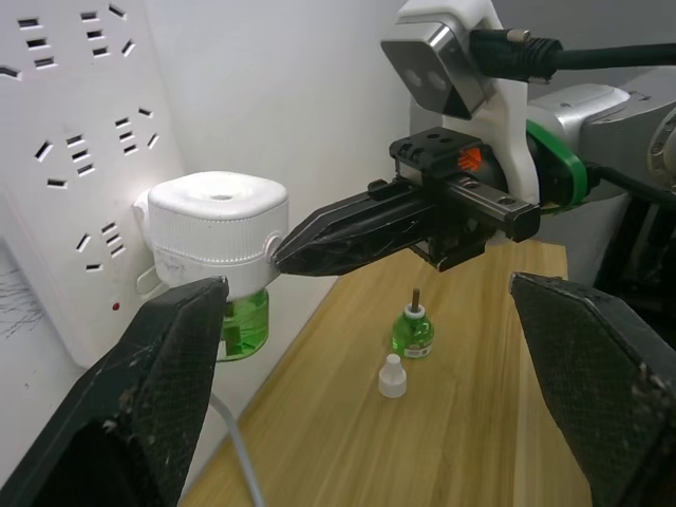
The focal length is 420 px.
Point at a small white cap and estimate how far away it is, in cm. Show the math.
Position in the image: (391, 376)
Endpoints: (392, 354), (392, 397)
Apparent size = 397 - 354 = 43 px
True size: about 4.2 cm
Distance from the camera = focal length * true size / apparent size = 420 * 4.2 / 43 = 41.0 cm
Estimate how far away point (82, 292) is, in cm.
19.6
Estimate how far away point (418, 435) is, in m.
0.357
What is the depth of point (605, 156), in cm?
20.8
